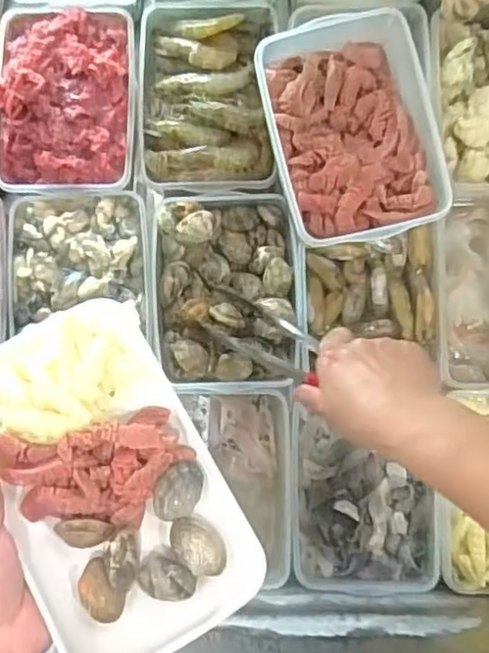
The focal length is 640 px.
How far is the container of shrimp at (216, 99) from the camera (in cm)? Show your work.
Edge pixels: (210, 6), (210, 192)
Actual size ~ 17.4 cm
Apparent size = 192 - 6 = 186 px
Depth = focal length * actual size / apparent size = 640 * 17.4 / 186 = 59.9 cm
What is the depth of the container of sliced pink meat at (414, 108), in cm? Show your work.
Edge pixels: (327, 16), (383, 240)
Actual size ~ 20.0 cm
Apparent size = sqrt((383 - 327)**2 + (240 - 16)**2) = 231 px
Depth = focal length * actual size / apparent size = 640 * 20.0 / 231 = 55.4 cm
